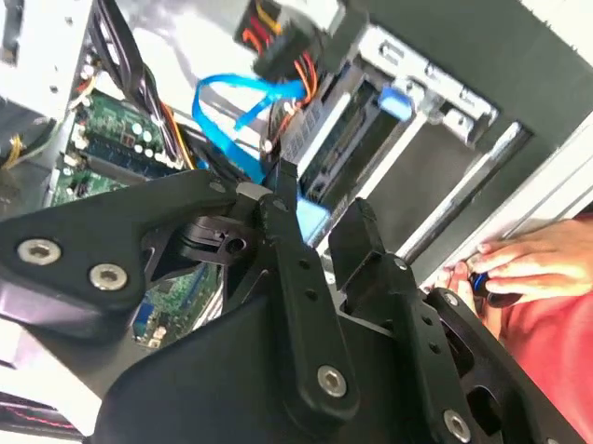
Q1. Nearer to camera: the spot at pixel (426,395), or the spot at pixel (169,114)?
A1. the spot at pixel (426,395)

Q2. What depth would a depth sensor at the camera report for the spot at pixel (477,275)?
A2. 46.9 cm

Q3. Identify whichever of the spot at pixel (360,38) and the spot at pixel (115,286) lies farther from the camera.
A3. the spot at pixel (360,38)

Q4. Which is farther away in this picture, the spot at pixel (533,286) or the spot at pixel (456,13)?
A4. the spot at pixel (533,286)

